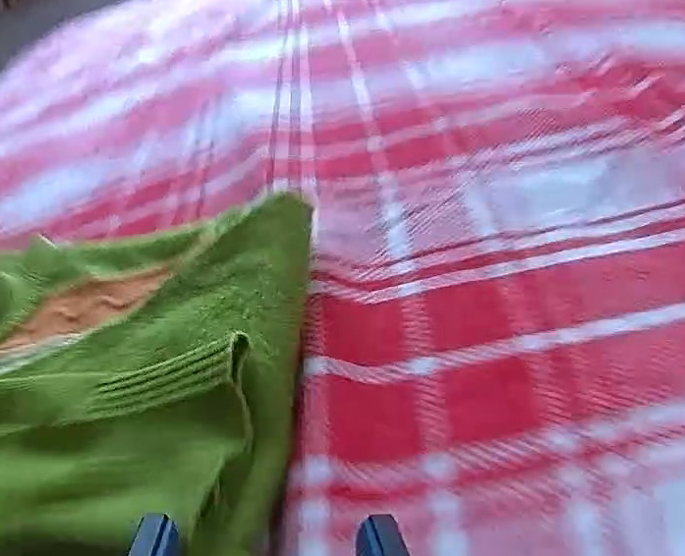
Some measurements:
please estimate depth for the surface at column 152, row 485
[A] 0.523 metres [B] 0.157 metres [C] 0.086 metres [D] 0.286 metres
[B] 0.157 metres
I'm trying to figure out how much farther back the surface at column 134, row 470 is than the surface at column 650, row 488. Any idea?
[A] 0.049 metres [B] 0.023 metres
[B] 0.023 metres
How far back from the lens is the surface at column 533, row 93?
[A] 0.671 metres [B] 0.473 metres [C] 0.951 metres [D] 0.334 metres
[D] 0.334 metres
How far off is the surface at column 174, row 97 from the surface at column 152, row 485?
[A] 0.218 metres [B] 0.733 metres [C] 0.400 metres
[C] 0.400 metres
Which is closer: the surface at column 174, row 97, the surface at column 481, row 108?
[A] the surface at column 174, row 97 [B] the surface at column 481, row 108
[B] the surface at column 481, row 108
